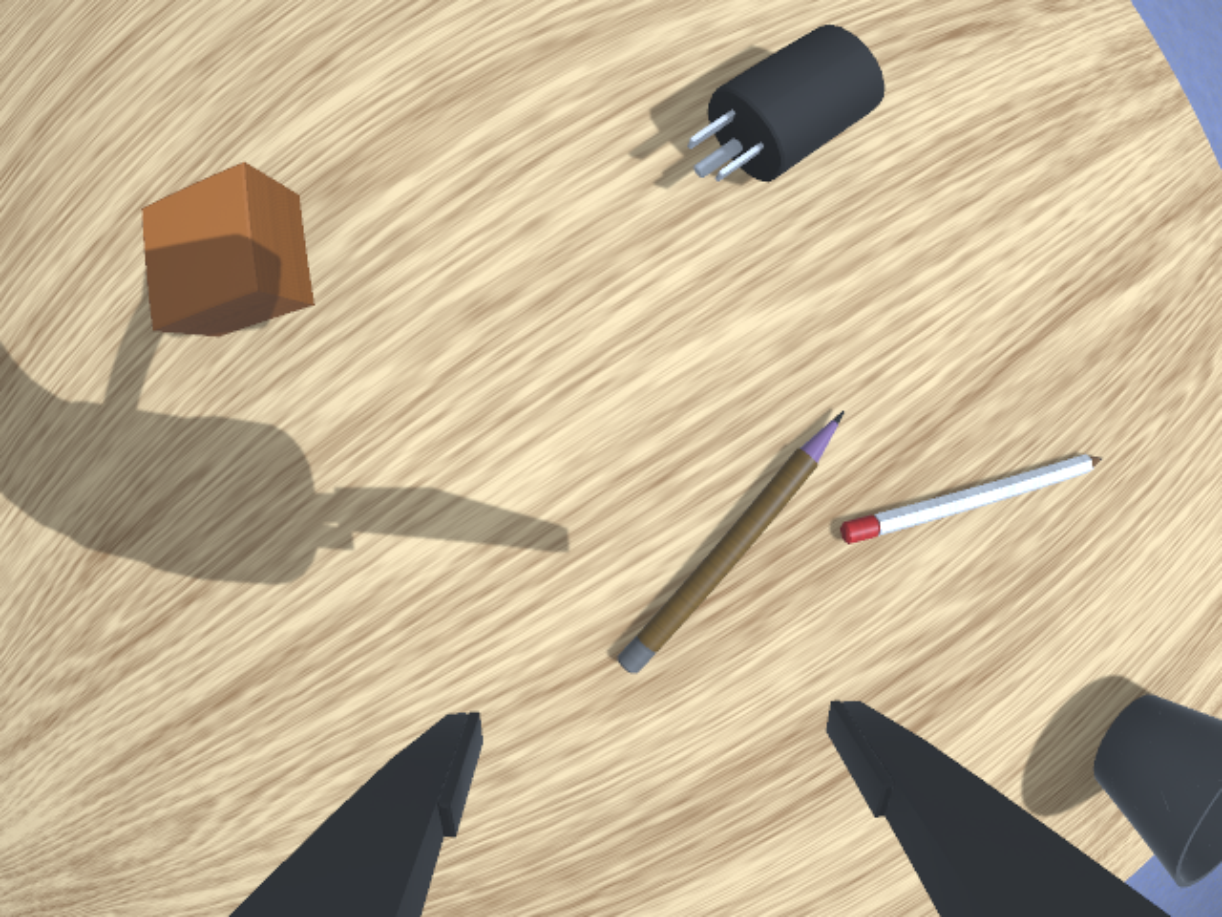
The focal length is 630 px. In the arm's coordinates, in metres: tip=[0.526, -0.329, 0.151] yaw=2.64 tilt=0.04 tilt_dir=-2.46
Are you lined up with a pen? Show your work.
Pen: pixel (728, 551)
Going straight down, the gripper lands at: (628, 575)
Offset right in the image ~ 0.031 m
Offset up in the image ~ 0.010 m
Image right, in the arm's axes = (cos(yaw), sin(yaw)) = (cos(2.64), sin(2.64)) = (-0.877, 0.481)
Image up, in the arm's axes = (-sin(yaw), cos(yaw)) = (-0.481, -0.877)
Move = offset right * image right + offset up * image up = 0.031 * (-0.877, 0.481) + 0.010 * (-0.481, -0.877) = (-0.032, 0.006) m
New position = tip + move = (0.526, -0.329) + (-0.032, 0.006) = (0.494, -0.323) m
Length of the move = sqrt((-0.032)**2 + 0.006**2) = 0.033 m
Lined up (within 0.02 m)? 0.033 >= 0.02, so no
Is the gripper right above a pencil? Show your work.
Pencil: pixel (965, 499)
Going straight down, the gripper lands at: (628, 575)
Offset right in the image ~ 0.119 m
Offset up in the image ~ 0.024 m
Image right, in the arm's axes = (cos(yaw), sin(yaw)) = (cos(2.64), sin(2.64)) = (-0.877, 0.481)
Image up, in the arm's axes = (-sin(yaw), cos(yaw)) = (-0.481, -0.877)
Move = offset right * image right + offset up * image up = 0.119 * (-0.877, 0.481) + 0.024 * (-0.481, -0.877) = (-0.116, 0.036) m
New position = tip + move = (0.526, -0.329) + (-0.116, 0.036) = (0.410, -0.293) m
Length of the move = sqrt((-0.116)**2 + 0.036**2) = 0.121 m
Lined up (within 0.02 m)? 0.121 >= 0.02, so no
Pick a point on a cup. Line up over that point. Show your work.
Cup: pixel (1167, 782)
Going straight down, the gripper lands at: (628, 575)
Offset right in the image ~ 0.234 m
Offset up in the image ~ -0.099 m
Image right, in the arm's axes = (cos(yaw), sin(yaw)) = (cos(2.64), sin(2.64)) = (-0.877, 0.481)
Image up, in the arm's axes = (-sin(yaw), cos(yaw)) = (-0.481, -0.877)
Move = offset right * image right + offset up * image up = 0.234 * (-0.877, 0.481) + (-0.099) * (-0.481, -0.877) = (-0.158, 0.199) m
New position = tip + move = (0.526, -0.329) + (-0.158, 0.199) = (0.368, -0.130) m
Length of the move = sqrt((-0.158)**2 + 0.199**2) = 0.254 m
Lined up to begin with (within 0.02 m)? 0.254 >= 0.02, so no
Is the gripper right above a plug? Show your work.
Plug: pixel (791, 104)
Going straight down, the gripper lands at: (628, 575)
Offset right in the image ~ 0.044 m
Offset up in the image ~ 0.142 m
Image right, in the arm's axes = (cos(yaw), sin(yaw)) = (cos(2.64), sin(2.64)) = (-0.877, 0.481)
Image up, in the arm's axes = (-sin(yaw), cos(yaw)) = (-0.481, -0.877)
Move = offset right * image right + offset up * image up = 0.044 * (-0.877, 0.481) + 0.142 * (-0.481, -0.877) = (-0.107, -0.103) m
New position = tip + move = (0.526, -0.329) + (-0.107, -0.103) = (0.419, -0.432) m
Length of the move = sqrt((-0.107)**2 + (-0.103)**2) = 0.149 m
Lined up (within 0.02 m)? 0.149 >= 0.02, so no
